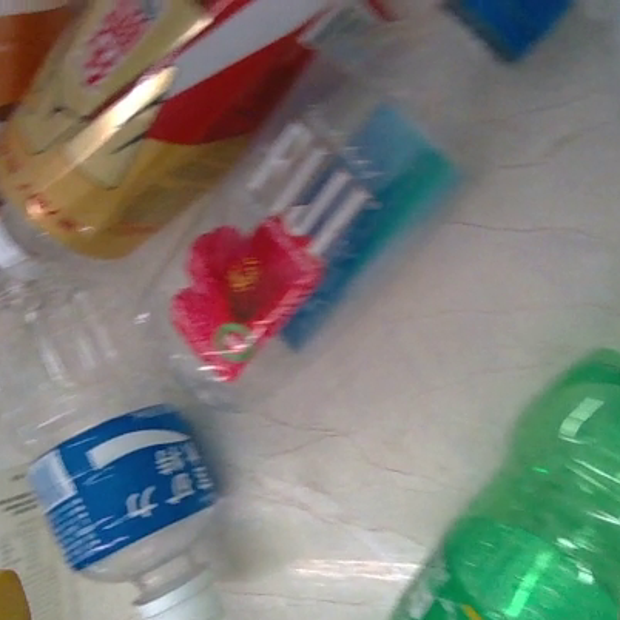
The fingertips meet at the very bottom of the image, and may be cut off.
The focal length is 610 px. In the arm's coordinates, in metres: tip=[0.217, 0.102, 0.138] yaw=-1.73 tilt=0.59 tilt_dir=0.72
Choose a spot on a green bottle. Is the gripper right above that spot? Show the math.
Green bottle: pixel (583, 572)
Going straight down, the gripper lands at: (495, 440)
Offset right in the image ≈ 0.032 m
Offset up in the image ≈ -0.019 m
Image right, in the arm's axes = (cos(yaw), sin(yaw)) = (cos(-1.73), sin(-1.73)) = (-0.159, -0.987)
Image up, in the arm's axes = (-sin(yaw), cos(yaw)) = (0.987, -0.159)
Move = offset right × image right + offset up × image up = 0.032 × (-0.159, -0.987) + (-0.019) × (0.987, -0.159) = (-0.024, -0.029) m
New position = tip + move = (0.217, 0.102) + (-0.024, -0.029) = (0.193, 0.073) m
Distance to move = √((-0.024)² + (-0.029)²) = 0.038 m
Lined up (within 0.02 m)? 0.038 ≥ 0.02, so no
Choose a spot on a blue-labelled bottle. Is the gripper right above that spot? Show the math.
Blue-labelled bottle: pixel (122, 486)
Going straight down, the gripper lands at: (495, 440)
Offset right in the image ≈ -0.122 m
Offset up in the image ≈ -0.018 m
Image right, in the arm's axes = (cos(yaw), sin(yaw)) = (cos(-1.73), sin(-1.73)) = (-0.159, -0.987)
Image up, in the arm's axes = (-sin(yaw), cos(yaw)) = (0.987, -0.159)
Move = offset right × image right + offset up × image up = -0.122 × (-0.159, -0.987) + (-0.018) × (0.987, -0.159) = (0.002, 0.123) m
New position = tip + move = (0.217, 0.102) + (0.002, 0.123) = (0.219, 0.225) m
Distance to move = √(0.002² + 0.123²) = 0.123 m
Lined up (within 0.02 m)? 0.123 ≥ 0.02, so no
